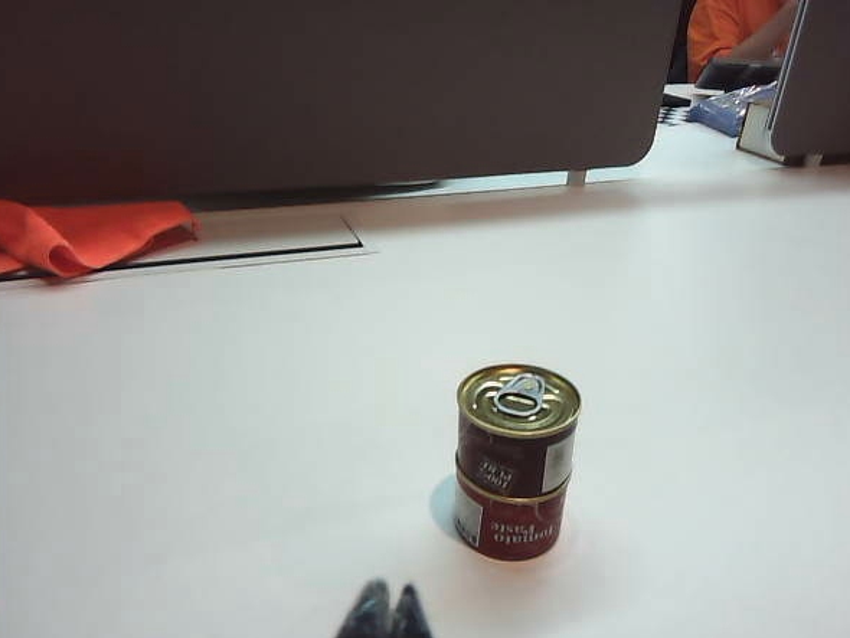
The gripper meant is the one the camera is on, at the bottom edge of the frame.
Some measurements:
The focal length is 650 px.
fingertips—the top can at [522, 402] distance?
19.4 cm
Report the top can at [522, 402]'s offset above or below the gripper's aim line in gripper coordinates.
down: 8.0 cm
